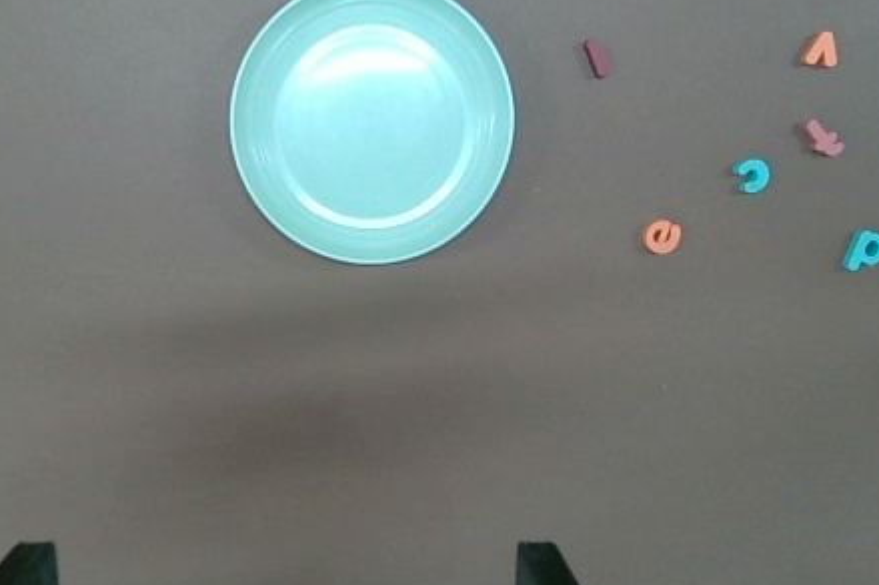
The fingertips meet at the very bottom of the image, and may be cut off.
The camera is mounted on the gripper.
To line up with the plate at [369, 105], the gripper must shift right.
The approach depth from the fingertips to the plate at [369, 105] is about 16 inches.
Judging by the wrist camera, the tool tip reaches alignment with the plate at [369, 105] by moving up.
